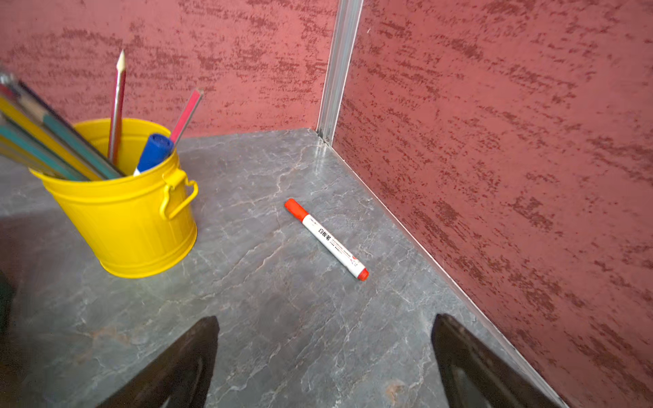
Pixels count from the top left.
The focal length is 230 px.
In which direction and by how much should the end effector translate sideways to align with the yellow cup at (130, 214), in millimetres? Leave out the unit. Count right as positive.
-156
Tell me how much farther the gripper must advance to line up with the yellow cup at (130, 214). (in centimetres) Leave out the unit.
9.6
